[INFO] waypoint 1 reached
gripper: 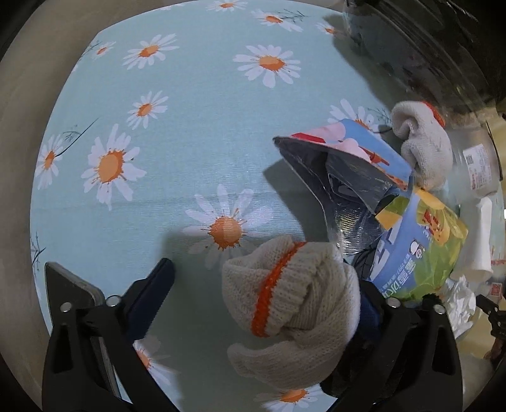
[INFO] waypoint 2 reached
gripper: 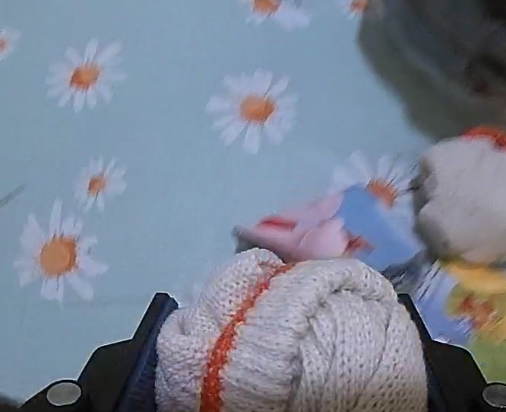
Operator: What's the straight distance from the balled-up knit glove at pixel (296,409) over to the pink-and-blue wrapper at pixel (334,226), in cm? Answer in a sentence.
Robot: The actual distance between the balled-up knit glove at pixel (296,409) and the pink-and-blue wrapper at pixel (334,226) is close to 18.1 centimetres.
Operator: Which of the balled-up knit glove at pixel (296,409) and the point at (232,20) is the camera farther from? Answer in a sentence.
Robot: Of the balled-up knit glove at pixel (296,409) and the point at (232,20), the more remote from the camera is the point at (232,20).
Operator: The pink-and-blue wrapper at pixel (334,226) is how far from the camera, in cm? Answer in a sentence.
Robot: The distance between the lens and the pink-and-blue wrapper at pixel (334,226) is 25.4 centimetres.
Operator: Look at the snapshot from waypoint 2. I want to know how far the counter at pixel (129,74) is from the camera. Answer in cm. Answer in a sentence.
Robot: In camera coordinates, the counter at pixel (129,74) has a depth of 32.2 centimetres.
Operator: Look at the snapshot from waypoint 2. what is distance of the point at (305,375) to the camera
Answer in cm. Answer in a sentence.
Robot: The distance between the camera and the point at (305,375) comes out to 7.8 centimetres.
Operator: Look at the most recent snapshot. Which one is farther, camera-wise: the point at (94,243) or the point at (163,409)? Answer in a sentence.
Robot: Of the point at (94,243) and the point at (163,409), the one sitting further away is the point at (94,243).
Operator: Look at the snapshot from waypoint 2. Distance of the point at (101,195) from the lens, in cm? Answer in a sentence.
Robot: The point at (101,195) has a depth from the camera of 28.8 centimetres.
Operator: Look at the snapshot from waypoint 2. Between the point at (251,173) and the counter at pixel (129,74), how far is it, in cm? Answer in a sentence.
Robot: In the real scene, the counter at pixel (129,74) and the point at (251,173) are separated by 12.0 centimetres, point to point.
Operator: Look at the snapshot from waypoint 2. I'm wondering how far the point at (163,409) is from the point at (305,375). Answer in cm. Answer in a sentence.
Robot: A string stretched from the point at (305,375) to the point at (163,409) would measure 3.5 centimetres.
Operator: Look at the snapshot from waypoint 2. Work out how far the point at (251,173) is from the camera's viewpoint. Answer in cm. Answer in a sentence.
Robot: The point at (251,173) lies at roughly 29.0 centimetres from the camera.
